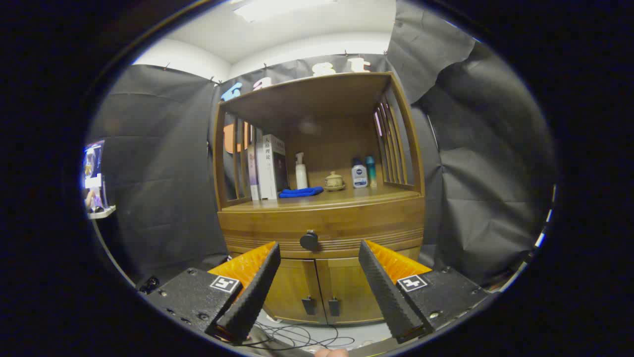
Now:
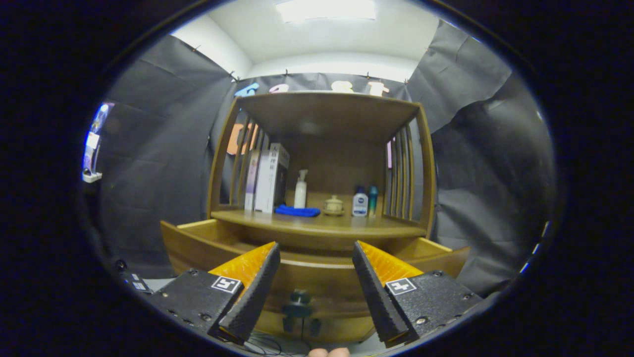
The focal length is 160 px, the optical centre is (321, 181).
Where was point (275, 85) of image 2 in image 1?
[257, 80]
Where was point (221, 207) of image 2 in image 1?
[230, 202]
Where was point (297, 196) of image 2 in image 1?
[299, 178]
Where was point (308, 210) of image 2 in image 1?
[310, 189]
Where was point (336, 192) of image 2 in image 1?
[334, 167]
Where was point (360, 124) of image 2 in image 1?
[341, 101]
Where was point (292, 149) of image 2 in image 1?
[285, 136]
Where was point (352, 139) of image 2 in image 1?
[339, 116]
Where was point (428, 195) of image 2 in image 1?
[415, 159]
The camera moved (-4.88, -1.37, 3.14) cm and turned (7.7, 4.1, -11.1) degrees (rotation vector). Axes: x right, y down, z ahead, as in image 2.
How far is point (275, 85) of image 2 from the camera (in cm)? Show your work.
In image 1: (257, 80)
Lens distortion: too large to triangulate
Depth ≈ 111.7 cm
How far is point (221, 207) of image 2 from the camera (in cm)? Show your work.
In image 1: (230, 202)
Lens distortion: too large to triangulate
Depth ≈ 37.5 cm
